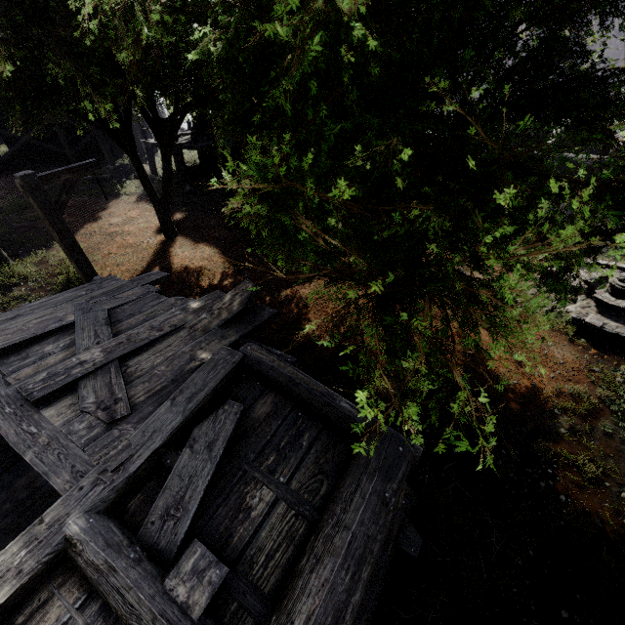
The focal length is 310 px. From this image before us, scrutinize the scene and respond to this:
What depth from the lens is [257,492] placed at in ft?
10.2

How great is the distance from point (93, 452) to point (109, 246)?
13.2 metres

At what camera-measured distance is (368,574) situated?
8.28 ft

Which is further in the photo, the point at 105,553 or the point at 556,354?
the point at 556,354

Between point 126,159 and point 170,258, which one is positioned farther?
point 126,159

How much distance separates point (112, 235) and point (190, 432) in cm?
1431

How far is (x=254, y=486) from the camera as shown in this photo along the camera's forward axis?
10.3 ft

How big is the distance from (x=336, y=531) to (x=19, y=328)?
5520 millimetres

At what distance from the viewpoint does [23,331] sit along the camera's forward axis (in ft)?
15.8

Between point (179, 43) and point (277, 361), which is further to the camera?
point (179, 43)

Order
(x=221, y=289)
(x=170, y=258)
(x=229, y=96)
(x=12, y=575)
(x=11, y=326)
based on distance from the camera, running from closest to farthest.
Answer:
(x=12, y=575), (x=11, y=326), (x=229, y=96), (x=221, y=289), (x=170, y=258)

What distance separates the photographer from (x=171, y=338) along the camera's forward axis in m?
4.85

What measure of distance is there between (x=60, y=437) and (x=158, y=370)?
47.2 inches

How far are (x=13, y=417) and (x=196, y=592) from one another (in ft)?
9.72

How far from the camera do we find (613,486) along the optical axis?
6059 mm

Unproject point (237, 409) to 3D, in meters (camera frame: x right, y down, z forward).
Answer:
(-0.81, 1.05, 3.37)

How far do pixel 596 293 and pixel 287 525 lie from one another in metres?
11.4

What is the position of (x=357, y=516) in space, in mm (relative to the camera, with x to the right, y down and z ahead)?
(382, 1712, 2627)

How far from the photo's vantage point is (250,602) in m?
2.55

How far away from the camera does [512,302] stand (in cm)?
175

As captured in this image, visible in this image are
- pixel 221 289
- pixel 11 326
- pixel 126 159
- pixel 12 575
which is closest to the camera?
pixel 12 575

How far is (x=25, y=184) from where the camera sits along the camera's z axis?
19.6ft

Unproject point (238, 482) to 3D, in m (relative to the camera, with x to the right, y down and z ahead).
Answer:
(-0.74, 1.72, 3.15)
